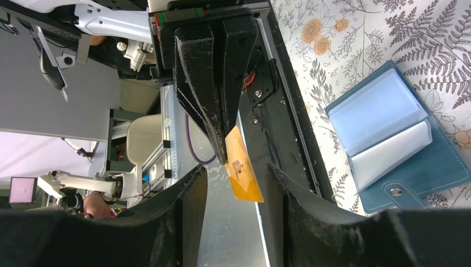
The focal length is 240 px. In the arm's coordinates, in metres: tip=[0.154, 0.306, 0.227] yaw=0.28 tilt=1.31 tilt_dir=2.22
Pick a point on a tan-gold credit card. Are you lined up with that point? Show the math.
Tan-gold credit card: pixel (241, 174)
Where the gripper would land if lowered vertically: (374, 178)
Error right in the picture ≈ -0.022 m
Error up in the picture ≈ -0.003 m
Picture right, in the arm's axes = (cos(yaw), sin(yaw)) = (cos(0.28), sin(0.28)) = (0.961, 0.276)
Picture up, in the arm's axes = (-sin(yaw), cos(yaw)) = (-0.276, 0.961)
Move = error right × picture right + error up × picture up = -0.022 × (0.961, 0.276) + (-0.003) × (-0.276, 0.961) = (-0.020, -0.009) m
New position = tip + move = (0.154, 0.306) + (-0.020, -0.009) = (0.134, 0.297) m
Length of the move = √((-0.020)² + (-0.009)²) = 0.022 m
Lined up (within 0.02 m)? 0.022 ≥ 0.02, so no
